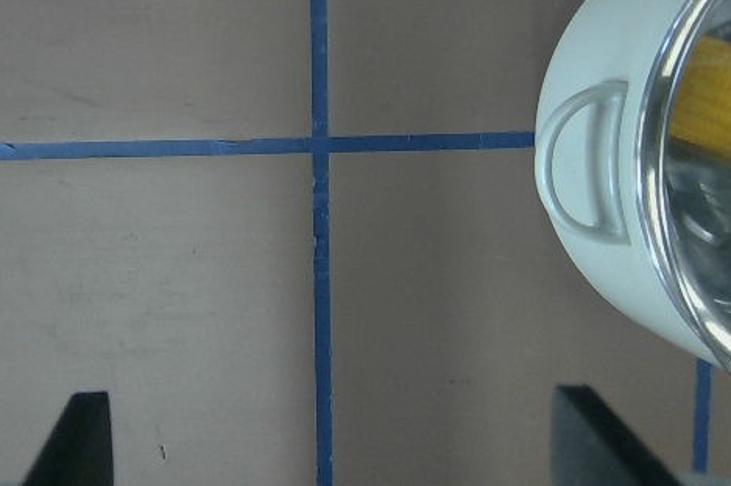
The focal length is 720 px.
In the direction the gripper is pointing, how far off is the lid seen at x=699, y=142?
~201mm
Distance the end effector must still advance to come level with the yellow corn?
~193mm
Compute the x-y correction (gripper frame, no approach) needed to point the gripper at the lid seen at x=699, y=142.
Right 201mm / up 38mm
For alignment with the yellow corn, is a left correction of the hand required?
No
